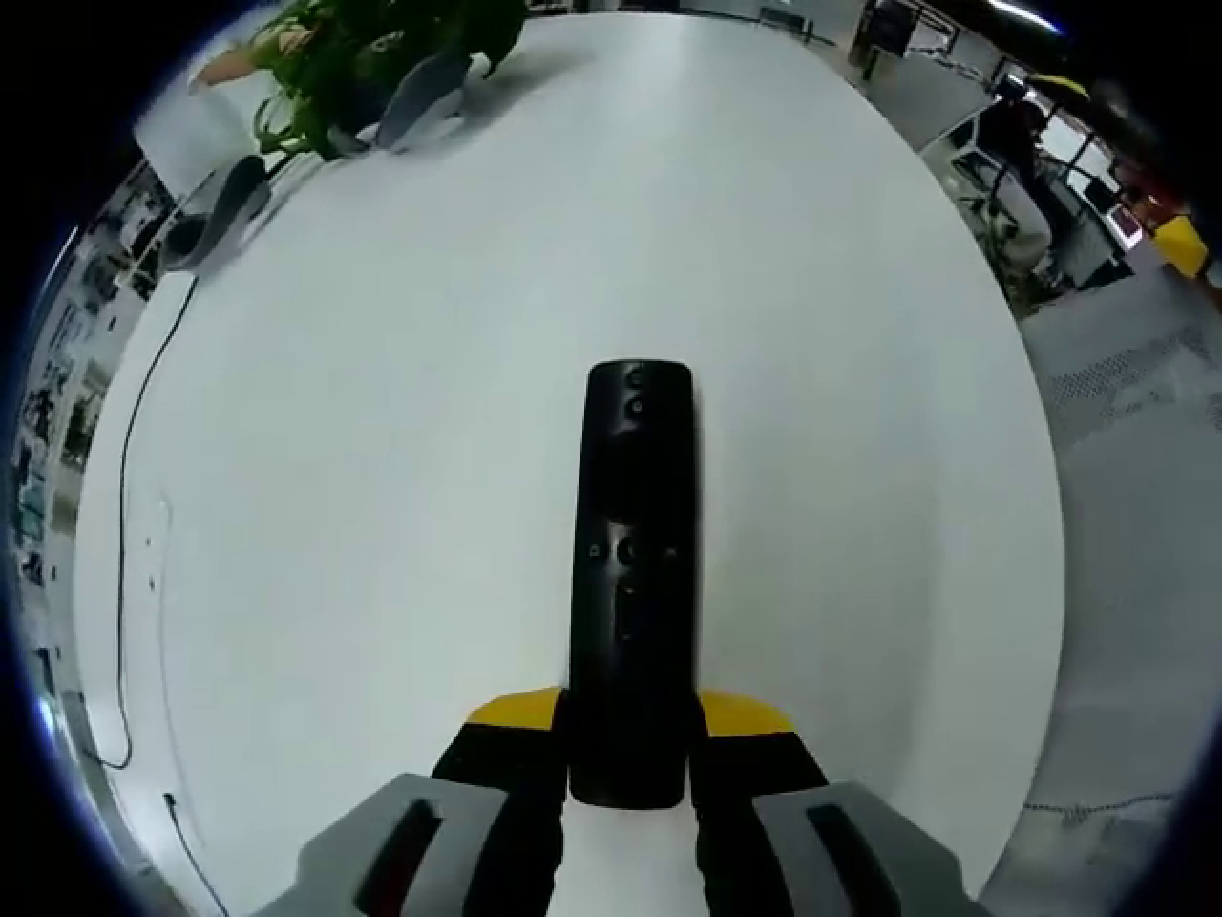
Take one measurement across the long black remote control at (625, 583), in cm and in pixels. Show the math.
Physical size ~ 3.5 cm
Opposite edges: (574, 581), (696, 588)
Size in the image = sqrt((696 - 574)**2 + (588 - 581)**2) = 122 px
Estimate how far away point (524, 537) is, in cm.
13.4
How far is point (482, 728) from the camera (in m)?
0.080
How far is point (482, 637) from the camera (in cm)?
12.5
